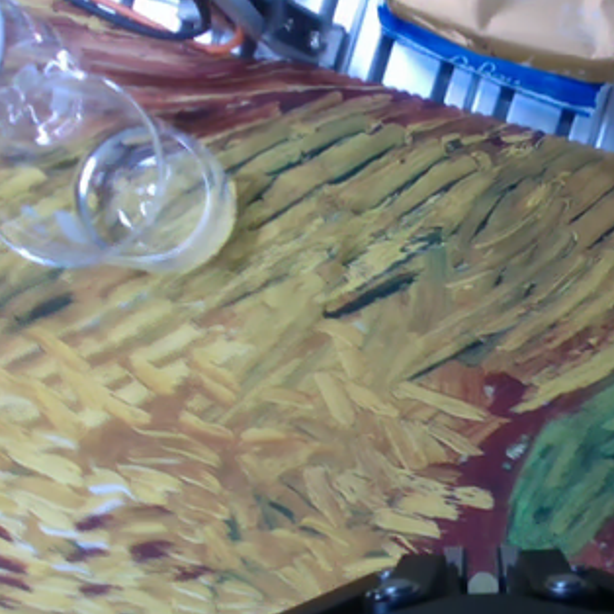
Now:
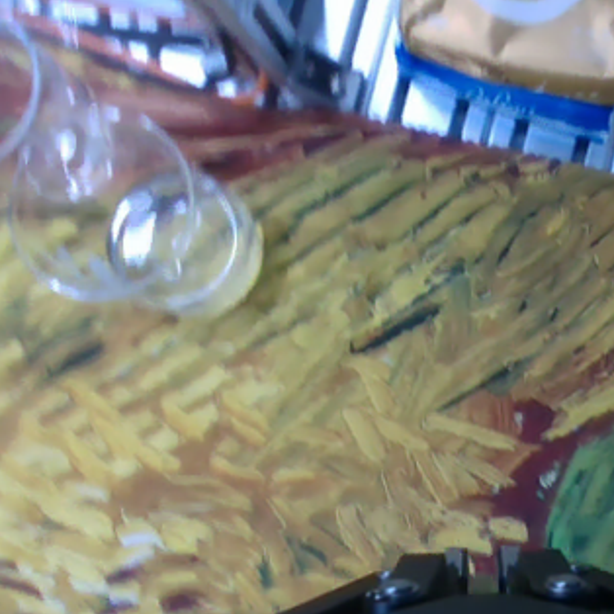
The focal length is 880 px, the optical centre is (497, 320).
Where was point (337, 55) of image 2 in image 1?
[317, 8]
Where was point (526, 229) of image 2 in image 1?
[506, 202]
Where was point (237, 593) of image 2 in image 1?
[205, 545]
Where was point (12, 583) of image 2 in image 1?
out of view
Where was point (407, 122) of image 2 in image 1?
[389, 82]
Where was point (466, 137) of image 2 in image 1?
[449, 102]
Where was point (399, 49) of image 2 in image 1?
[383, 9]
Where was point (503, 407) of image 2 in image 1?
[474, 379]
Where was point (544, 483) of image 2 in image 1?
[511, 455]
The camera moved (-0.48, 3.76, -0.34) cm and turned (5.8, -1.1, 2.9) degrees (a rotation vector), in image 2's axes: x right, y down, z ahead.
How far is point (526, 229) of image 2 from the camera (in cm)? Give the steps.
In image 1: (506, 202)
Lens distortion: small
Without the rotation = (506, 202) rotated by (-5.8, 1.1, -2.9) degrees = (519, 291)
Shift in y = 291 - 229 = 62 px
Pixels from centre = 291 - 320 = -29 px
Depth = (focal length × move down - pixels from centre × move ahead) / shift = (880 × 3.76 - (-29) × (-0.34)) / 62 = (3308.8 - 9.86) / 62 = 3298.94 / 62 = 53.2 cm
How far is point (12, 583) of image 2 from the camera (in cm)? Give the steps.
In image 1: out of view, so can't triangulate
Depth by eye ≈ 53.0 cm
